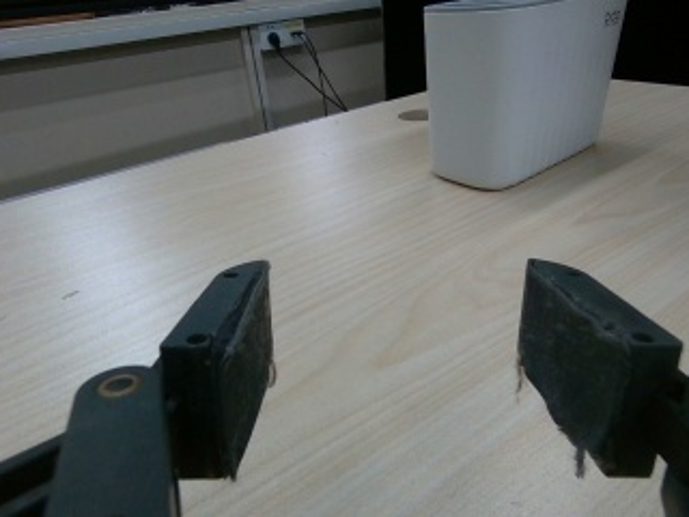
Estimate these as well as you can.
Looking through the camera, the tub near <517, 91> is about 28 cm away.
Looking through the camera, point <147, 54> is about 139 cm away.
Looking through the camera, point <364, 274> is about 24 cm away.
